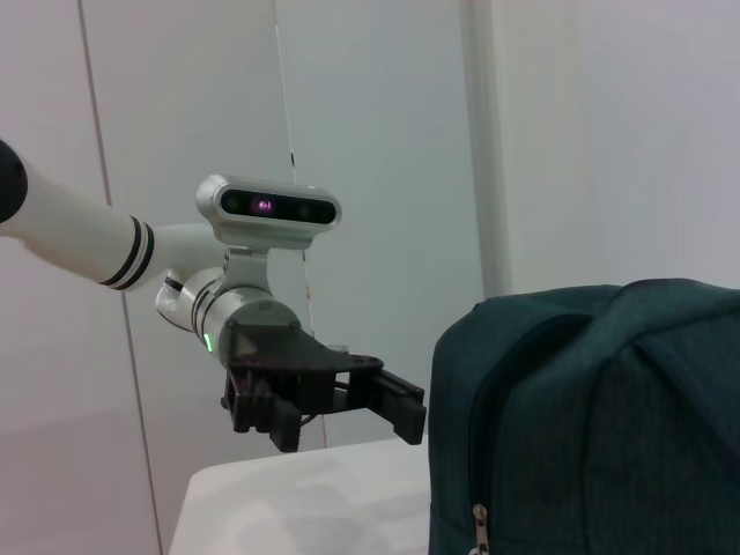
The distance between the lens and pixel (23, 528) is 149 centimeters.
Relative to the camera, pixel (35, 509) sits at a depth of 149 centimeters.
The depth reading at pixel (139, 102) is 139 centimeters.
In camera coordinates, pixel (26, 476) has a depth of 147 centimeters.
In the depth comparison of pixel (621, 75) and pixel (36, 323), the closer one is pixel (621, 75).
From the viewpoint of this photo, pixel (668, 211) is 78 centimeters away.
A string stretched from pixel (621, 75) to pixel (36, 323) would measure 119 centimeters.
